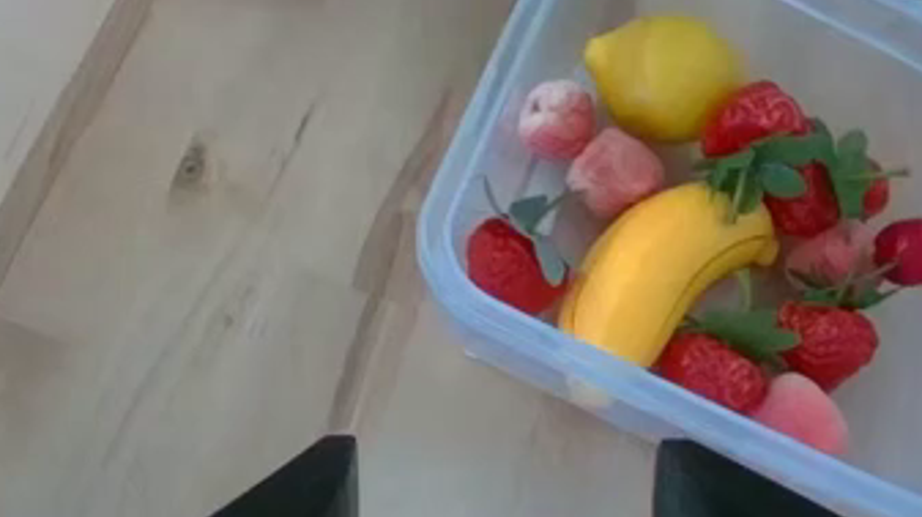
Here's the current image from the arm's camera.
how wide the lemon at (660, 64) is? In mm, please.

47 millimetres

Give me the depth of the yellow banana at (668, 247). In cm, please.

27.0 centimetres

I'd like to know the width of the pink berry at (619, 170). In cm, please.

2.7 centimetres

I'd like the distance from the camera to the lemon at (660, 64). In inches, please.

11.4 inches

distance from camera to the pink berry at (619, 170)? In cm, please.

28.8 centimetres

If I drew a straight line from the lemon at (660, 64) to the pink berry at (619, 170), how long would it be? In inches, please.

1.5 inches

